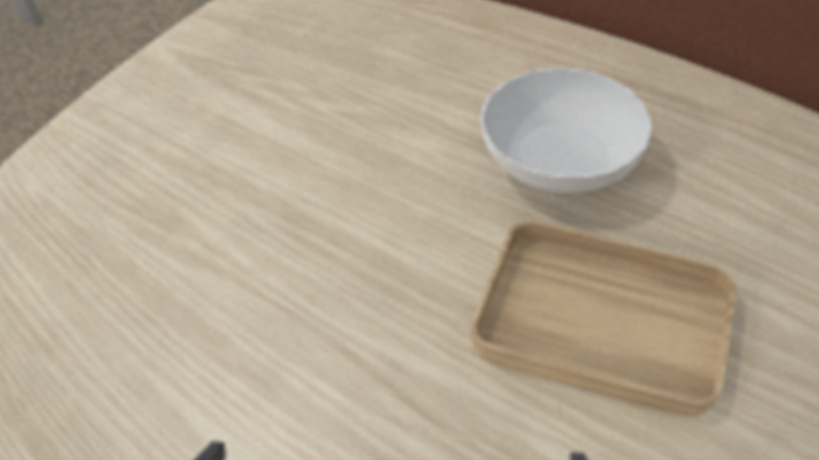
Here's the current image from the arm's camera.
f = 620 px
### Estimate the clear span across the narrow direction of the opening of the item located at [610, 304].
0.07 m

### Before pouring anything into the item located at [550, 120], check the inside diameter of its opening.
0.09 m

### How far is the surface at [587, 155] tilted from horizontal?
0°

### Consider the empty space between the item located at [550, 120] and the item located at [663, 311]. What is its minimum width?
0.02 m

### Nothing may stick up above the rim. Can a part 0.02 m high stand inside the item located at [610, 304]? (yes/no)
No

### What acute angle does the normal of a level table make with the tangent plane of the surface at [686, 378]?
90°

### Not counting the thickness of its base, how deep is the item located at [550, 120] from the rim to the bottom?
0.03 m

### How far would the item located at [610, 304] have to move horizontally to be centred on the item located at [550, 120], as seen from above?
0.11 m

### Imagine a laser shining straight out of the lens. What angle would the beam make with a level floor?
49°

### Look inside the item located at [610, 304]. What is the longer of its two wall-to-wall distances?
0.11 m

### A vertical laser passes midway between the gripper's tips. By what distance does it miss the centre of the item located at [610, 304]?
0.14 m

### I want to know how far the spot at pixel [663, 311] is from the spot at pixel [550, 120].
0.14 m

